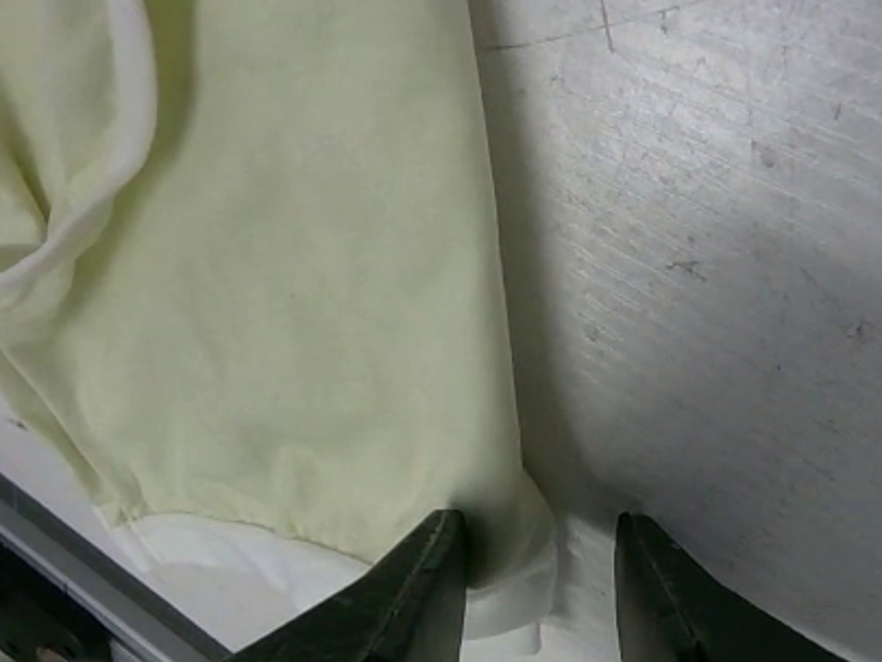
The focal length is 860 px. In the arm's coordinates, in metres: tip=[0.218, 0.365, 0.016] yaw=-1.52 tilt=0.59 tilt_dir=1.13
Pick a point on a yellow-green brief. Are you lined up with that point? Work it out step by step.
Yellow-green brief: pixel (286, 214)
Going straight down, the gripper lands at: (538, 501)
Error right in the image ≈ -0.053 m
Error up in the image ≈ 0.042 m
Image right, in the arm's axes = (cos(yaw), sin(yaw)) = (cos(-1.52), sin(-1.52)) = (0.051, -0.999)
Image up, in the arm's axes = (-sin(yaw), cos(yaw)) = (0.999, 0.051)
Move = error right · image right + error up · image up = -0.053 · (0.051, -0.999) + 0.042 · (0.999, 0.051) = (0.039, 0.055) m
Goal = tip + move = (0.218, 0.365) + (0.039, 0.055) = (0.257, 0.420) m
Length of the move = √(0.039² + 0.055²) = 0.067 m
Lined up (within 0.02 m)? 0.067 ≥ 0.02, so no
